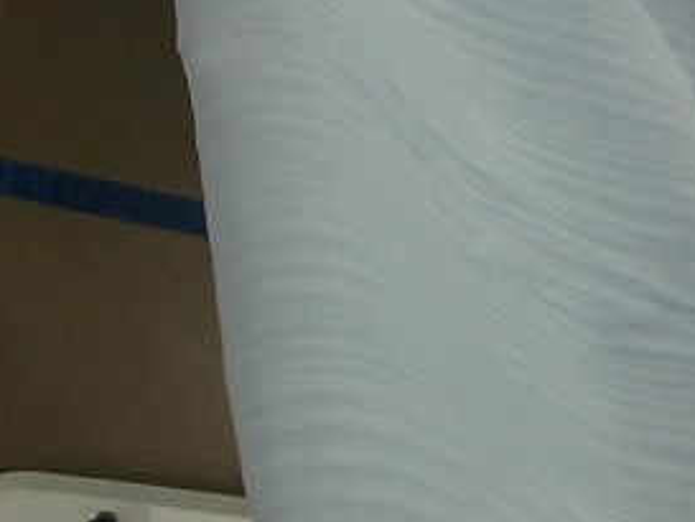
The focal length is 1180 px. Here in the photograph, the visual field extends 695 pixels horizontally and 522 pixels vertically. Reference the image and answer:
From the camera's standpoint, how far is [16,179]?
0.978 ft

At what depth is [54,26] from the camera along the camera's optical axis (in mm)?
293

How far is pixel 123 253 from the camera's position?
0.31 meters

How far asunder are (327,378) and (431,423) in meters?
0.05

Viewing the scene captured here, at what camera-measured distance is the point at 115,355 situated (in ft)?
1.05

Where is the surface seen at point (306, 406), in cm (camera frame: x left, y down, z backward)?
(0.7, 2.5, -20.7)

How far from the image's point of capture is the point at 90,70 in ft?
0.98

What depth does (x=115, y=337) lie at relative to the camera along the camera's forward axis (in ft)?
1.04

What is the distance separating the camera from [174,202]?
0.31 metres

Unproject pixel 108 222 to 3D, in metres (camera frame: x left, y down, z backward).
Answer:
(0.063, -0.010, -0.309)

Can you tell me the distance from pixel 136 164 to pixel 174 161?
0.01m

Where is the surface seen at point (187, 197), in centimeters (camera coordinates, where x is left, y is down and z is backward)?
(4.3, -1.7, -31.4)

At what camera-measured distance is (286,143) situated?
0.25 m

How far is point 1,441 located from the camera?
1.034 feet
